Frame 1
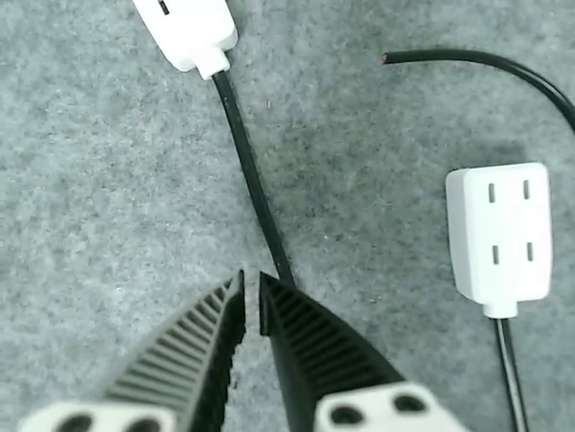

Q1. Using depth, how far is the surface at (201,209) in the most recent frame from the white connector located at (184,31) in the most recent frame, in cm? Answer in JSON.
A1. {"result_cm": 6.1}

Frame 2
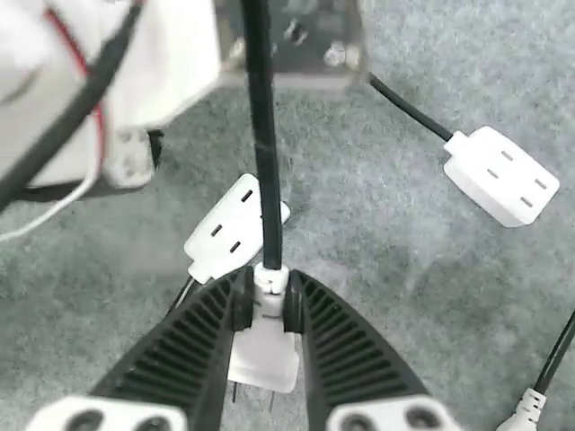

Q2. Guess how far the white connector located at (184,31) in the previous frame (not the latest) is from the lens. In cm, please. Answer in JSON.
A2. {"result_cm": 13.7}

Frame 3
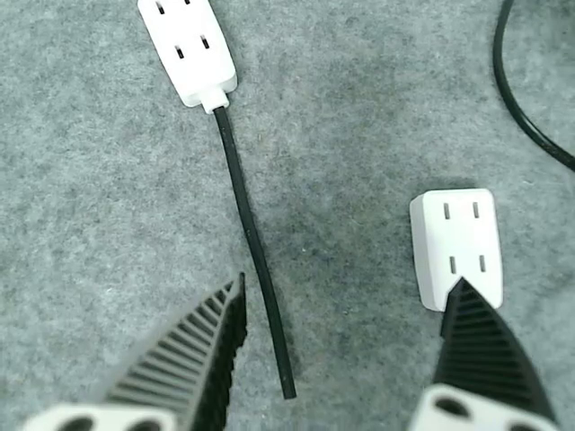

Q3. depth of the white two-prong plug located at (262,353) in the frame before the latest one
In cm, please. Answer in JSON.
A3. {"result_cm": 12.9}

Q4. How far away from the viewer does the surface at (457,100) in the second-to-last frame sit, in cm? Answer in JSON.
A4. {"result_cm": 23.2}

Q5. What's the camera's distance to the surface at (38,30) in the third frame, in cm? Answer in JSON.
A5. {"result_cm": 18.6}

